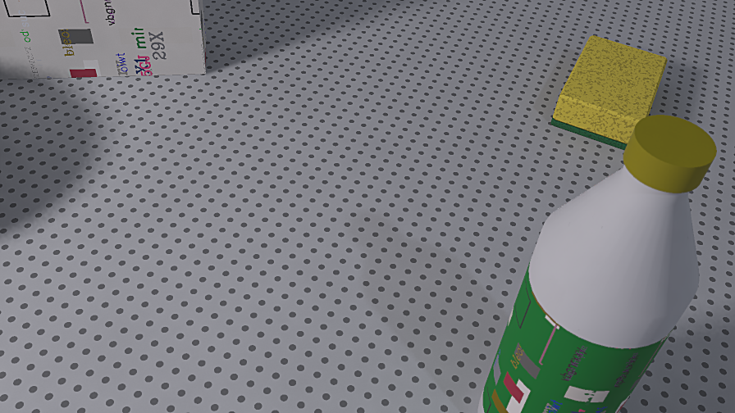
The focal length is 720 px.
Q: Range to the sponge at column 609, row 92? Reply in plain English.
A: From the lens, the sponge at column 609, row 92 is about 60.0 cm away.
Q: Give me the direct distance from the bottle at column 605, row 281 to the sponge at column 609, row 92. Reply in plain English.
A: In the real scene, the bottle at column 605, row 281 and the sponge at column 609, row 92 are separated by 35.4 cm, point to point.
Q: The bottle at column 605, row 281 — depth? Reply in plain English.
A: The bottle at column 605, row 281 is at a depth of 28.6 cm.
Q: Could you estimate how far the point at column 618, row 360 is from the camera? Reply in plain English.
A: Along the camera's viewing axis, the point at column 618, row 360 is 31.0 cm out.
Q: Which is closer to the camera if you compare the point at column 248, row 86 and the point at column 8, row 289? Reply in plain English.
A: Of the point at column 248, row 86 and the point at column 8, row 289, the one in front from the camera's view is the point at column 8, row 289.
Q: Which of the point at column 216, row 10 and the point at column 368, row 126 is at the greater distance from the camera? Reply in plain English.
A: Ranking the point at column 216, row 10 and the point at column 368, row 126 by depth, the farther comes out as the point at column 216, row 10.
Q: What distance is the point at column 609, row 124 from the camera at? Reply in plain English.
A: The estimated depth of the point at column 609, row 124 from the camera is 58.8 cm.
